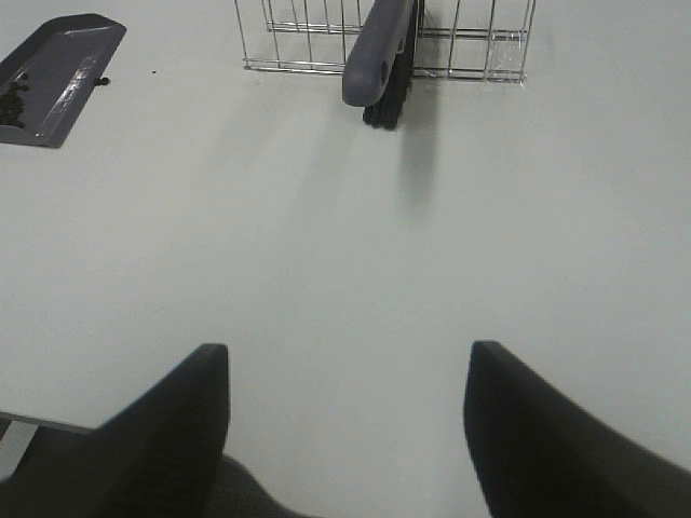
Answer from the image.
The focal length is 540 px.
What distance is there between the point at (283, 49) and the point at (163, 262)?
[A] 304 mm
[B] 444 mm
[A]

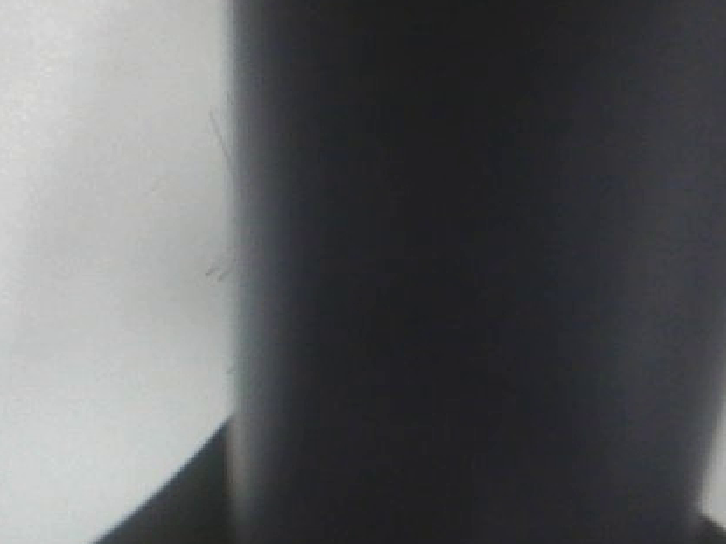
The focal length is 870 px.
What distance is there between the point at (76, 39) and the point at (170, 244)?
[A] 37 mm
[B] 66 mm
[A]

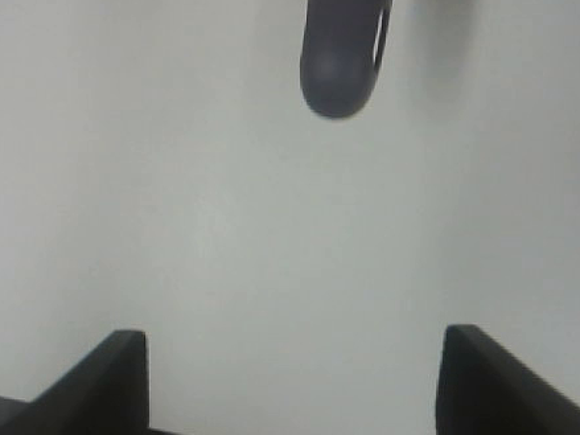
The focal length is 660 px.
What distance is there between the point at (127, 336) and the point at (522, 53)?
[A] 290 mm
[B] 189 mm
[A]

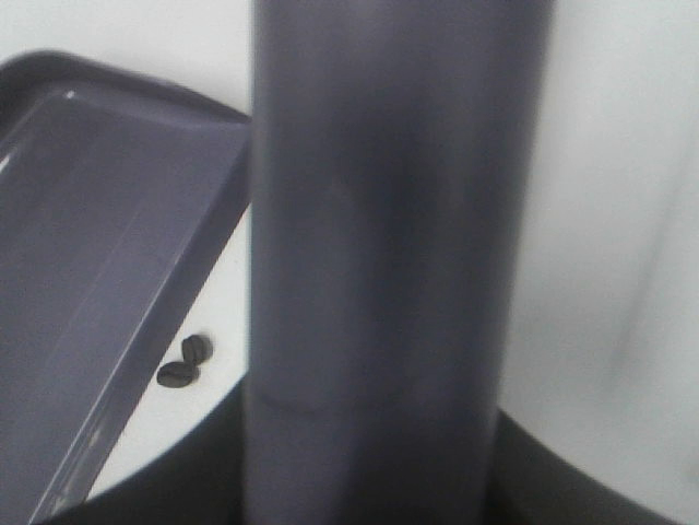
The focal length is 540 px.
What distance is there between the point at (648, 498) and the point at (642, 77)?
[A] 136 mm
[B] 35 mm
[C] 69 mm
[A]

